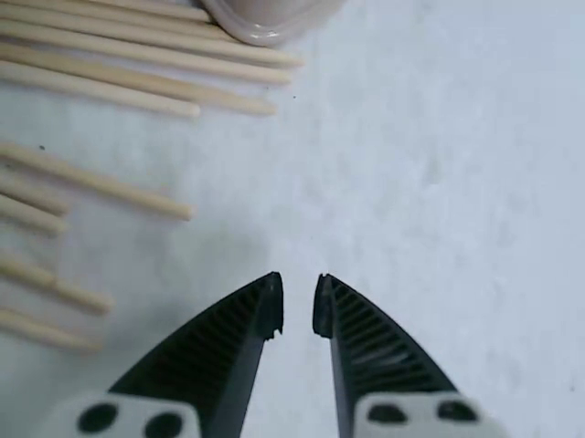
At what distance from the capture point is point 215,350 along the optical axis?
0.092m

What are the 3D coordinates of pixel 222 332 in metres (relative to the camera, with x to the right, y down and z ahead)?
(-0.019, 0.027, 0.099)

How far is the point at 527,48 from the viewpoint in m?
0.264

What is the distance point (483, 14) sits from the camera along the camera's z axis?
259 mm

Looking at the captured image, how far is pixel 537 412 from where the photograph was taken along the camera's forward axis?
22.9 centimetres

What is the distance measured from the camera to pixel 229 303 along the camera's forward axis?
11.2 cm

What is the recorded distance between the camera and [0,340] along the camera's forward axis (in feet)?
0.510

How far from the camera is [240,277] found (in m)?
0.183

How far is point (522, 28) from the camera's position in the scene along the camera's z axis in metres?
0.270

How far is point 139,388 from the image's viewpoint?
0.265 feet

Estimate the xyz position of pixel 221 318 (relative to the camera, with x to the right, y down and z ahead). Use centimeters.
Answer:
(-2.0, 2.5, 10.4)

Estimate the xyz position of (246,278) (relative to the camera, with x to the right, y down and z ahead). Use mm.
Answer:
(-24, 27, 184)
